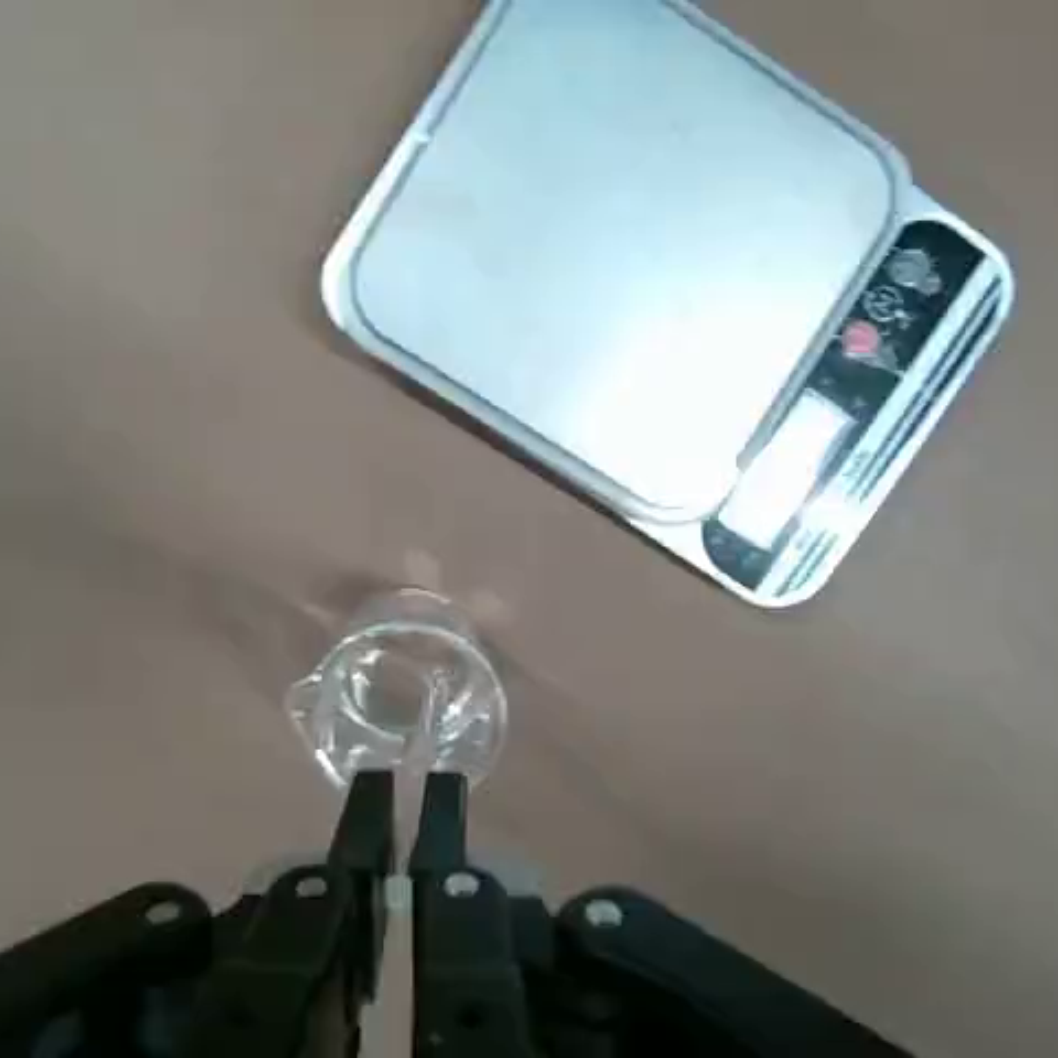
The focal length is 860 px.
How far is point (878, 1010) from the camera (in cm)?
34.3
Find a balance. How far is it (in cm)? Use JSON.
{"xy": [629, 254], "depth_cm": 27.1}
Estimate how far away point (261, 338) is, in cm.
30.4
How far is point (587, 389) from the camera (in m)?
0.276
